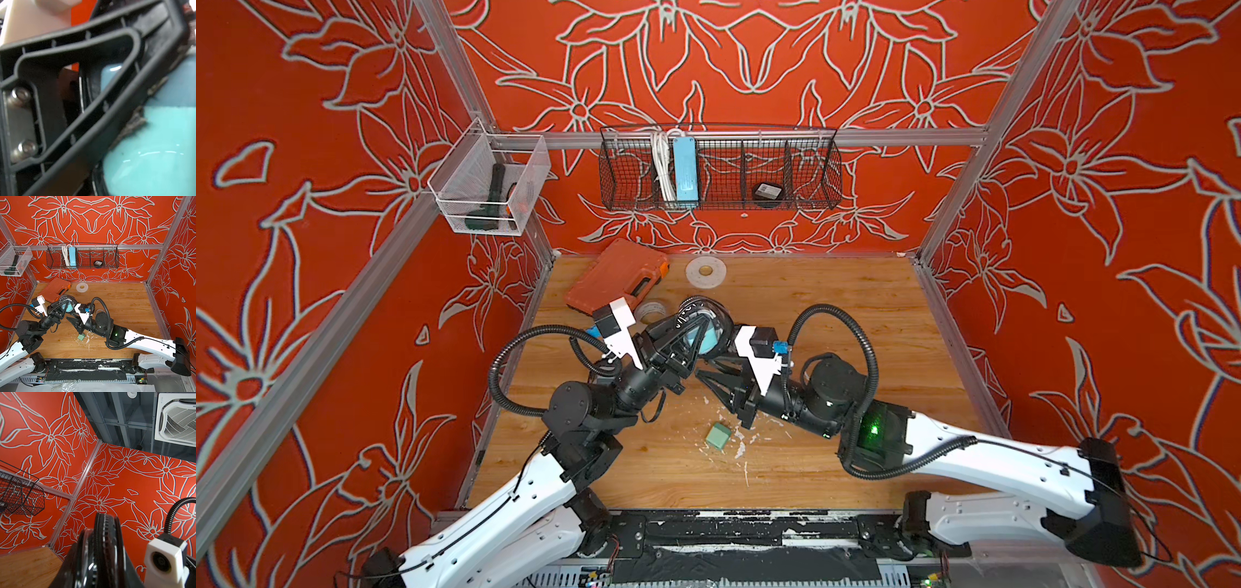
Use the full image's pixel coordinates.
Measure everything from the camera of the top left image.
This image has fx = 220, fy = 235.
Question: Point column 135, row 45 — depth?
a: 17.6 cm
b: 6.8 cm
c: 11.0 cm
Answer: b: 6.8 cm

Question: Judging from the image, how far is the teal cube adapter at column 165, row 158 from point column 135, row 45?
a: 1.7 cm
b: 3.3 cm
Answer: b: 3.3 cm

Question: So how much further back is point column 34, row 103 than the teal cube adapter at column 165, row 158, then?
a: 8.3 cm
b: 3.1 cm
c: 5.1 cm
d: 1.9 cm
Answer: b: 3.1 cm

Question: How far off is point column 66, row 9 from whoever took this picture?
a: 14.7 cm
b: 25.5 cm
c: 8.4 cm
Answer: a: 14.7 cm

